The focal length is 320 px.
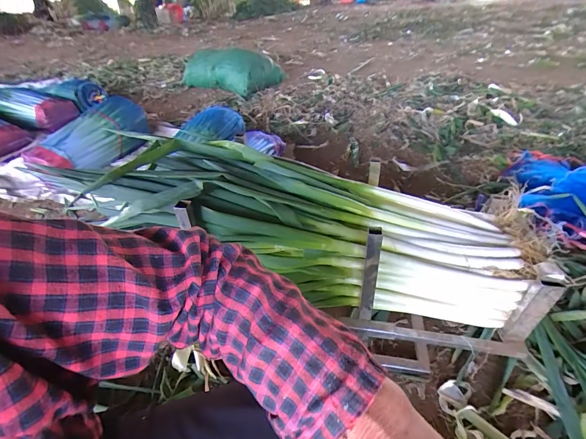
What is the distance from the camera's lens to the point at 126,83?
245.0cm

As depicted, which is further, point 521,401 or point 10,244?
point 521,401

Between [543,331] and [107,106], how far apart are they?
2007mm

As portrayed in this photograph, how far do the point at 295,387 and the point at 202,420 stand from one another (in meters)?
0.153

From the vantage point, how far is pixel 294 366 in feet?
0.814

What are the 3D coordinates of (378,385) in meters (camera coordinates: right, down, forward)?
(0.062, 0.121, 0.231)

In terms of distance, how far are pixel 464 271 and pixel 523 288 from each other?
102 millimetres

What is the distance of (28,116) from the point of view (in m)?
1.823

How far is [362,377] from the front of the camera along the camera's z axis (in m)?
0.234

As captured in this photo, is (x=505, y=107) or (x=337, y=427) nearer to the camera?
(x=337, y=427)

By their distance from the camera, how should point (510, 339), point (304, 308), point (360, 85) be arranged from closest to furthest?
point (304, 308), point (510, 339), point (360, 85)

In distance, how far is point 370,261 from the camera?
59.5 centimetres

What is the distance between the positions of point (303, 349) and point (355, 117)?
6.321ft

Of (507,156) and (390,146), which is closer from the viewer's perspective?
(507,156)

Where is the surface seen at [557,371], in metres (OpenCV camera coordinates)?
(0.588, 0.338, 0.709)

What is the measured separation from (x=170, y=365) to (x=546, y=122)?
196.0 centimetres

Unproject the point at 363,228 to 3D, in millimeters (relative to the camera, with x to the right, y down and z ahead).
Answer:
(146, 18, 658)

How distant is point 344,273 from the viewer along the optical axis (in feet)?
2.116

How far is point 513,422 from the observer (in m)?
0.677

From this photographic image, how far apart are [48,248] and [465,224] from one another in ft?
2.446

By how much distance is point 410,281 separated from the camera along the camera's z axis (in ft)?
2.130

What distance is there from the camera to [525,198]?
1139mm

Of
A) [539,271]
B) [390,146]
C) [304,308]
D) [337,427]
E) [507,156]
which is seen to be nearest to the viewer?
[337,427]
